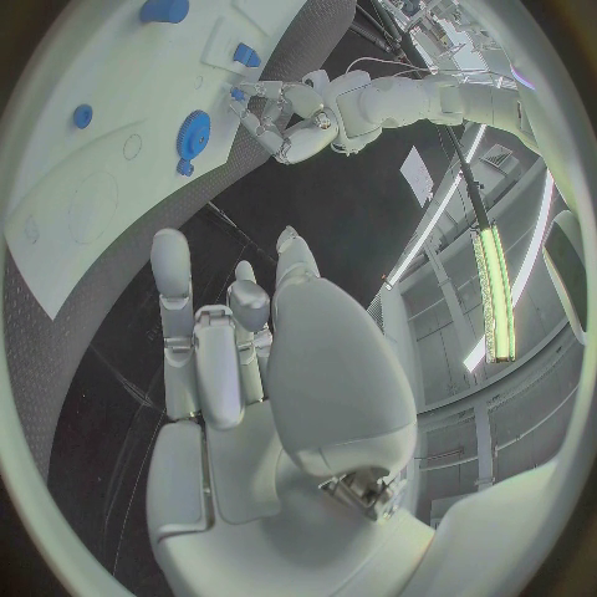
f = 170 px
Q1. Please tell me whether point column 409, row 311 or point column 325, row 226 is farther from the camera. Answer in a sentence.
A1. As for point column 409, row 311 and point column 325, row 226, the farther away is point column 409, row 311.

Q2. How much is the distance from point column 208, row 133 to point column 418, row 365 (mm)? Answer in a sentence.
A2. The segment joining point column 208, row 133 and point column 418, row 365 has a length of 3333 mm.

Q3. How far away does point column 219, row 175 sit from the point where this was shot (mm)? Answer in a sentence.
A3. Point column 219, row 175 appears at a camera distance of 329 mm.

